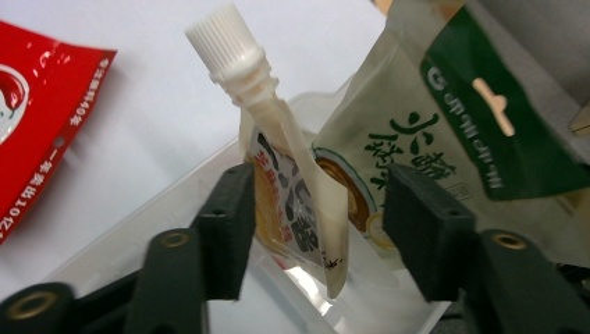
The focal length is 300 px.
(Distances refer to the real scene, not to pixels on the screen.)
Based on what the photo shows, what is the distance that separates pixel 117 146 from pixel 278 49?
16.1cm

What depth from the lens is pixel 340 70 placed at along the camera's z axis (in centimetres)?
28.8

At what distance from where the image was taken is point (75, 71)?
8.83 inches

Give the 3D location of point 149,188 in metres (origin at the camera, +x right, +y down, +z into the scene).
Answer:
(-0.107, 0.016, 0.223)

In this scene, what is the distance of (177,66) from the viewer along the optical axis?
0.831 ft

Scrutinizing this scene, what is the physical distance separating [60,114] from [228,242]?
212mm

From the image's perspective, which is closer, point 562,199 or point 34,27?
point 562,199

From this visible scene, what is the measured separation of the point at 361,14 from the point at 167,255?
1.056 feet

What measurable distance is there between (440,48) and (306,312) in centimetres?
18.9

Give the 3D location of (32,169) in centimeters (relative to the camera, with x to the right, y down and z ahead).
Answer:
(-17.0, 0.2, 19.5)

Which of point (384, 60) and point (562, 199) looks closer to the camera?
point (562, 199)

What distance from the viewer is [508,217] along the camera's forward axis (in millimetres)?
132

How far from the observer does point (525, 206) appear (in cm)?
12.0

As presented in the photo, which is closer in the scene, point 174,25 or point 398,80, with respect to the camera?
point 398,80

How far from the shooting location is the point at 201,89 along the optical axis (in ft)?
0.83

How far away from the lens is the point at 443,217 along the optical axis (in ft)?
0.23

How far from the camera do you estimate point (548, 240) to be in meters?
0.12

